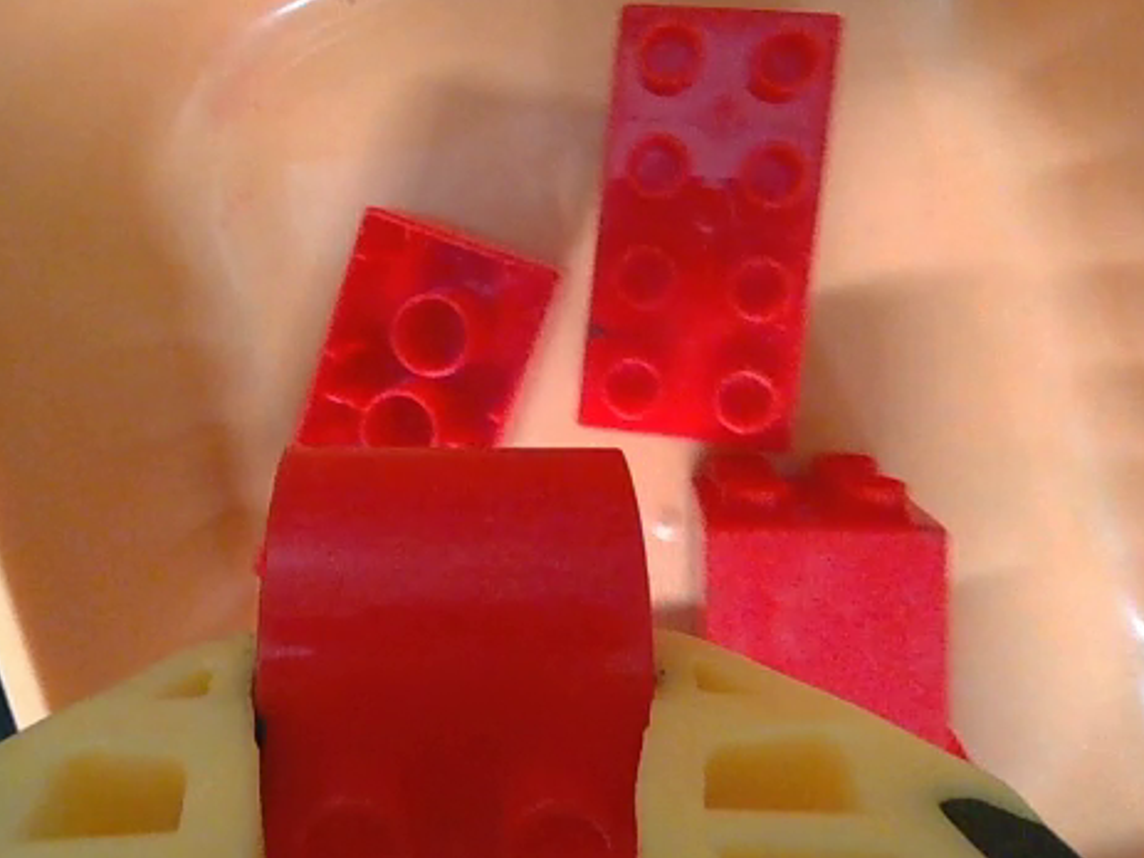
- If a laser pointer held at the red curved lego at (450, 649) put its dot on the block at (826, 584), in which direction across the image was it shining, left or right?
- right
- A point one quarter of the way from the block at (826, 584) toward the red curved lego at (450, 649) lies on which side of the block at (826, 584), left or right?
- left
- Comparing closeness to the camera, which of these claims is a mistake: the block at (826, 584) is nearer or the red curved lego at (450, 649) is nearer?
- the block is nearer
